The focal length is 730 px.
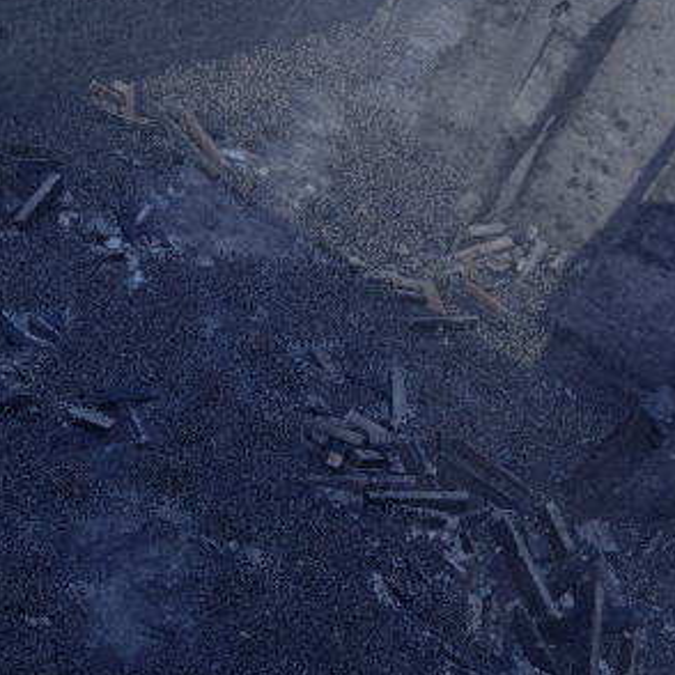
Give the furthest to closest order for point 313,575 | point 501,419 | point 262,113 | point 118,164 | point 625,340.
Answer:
point 262,113, point 118,164, point 625,340, point 501,419, point 313,575

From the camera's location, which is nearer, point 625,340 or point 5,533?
point 5,533

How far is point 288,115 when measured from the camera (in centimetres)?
1855

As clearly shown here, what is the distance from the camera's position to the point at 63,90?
1469cm

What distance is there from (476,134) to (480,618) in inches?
529

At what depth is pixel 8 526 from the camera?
283 inches

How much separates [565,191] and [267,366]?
893 cm

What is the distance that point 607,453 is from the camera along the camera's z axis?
1000 cm

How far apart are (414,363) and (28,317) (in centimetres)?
575

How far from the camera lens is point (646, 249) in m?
12.2

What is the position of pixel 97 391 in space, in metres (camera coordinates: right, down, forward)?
(-3.04, 0.71, 9.02)

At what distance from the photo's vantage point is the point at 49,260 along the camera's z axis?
10.8 meters

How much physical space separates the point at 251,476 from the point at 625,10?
11203mm

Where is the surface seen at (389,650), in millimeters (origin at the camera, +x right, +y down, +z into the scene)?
(559, 3413, 7579)

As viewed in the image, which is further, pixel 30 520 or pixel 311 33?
pixel 311 33

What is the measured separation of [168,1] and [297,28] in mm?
6286

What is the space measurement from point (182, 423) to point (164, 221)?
16.8ft

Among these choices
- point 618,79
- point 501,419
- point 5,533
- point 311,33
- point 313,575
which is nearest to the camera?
point 5,533

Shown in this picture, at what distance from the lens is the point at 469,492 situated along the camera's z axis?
34.3 ft

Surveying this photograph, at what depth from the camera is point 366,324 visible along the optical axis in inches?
490

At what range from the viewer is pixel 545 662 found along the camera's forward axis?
8283mm

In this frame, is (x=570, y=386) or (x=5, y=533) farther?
(x=570, y=386)

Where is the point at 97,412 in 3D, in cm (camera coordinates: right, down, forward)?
(-311, 99, 916)
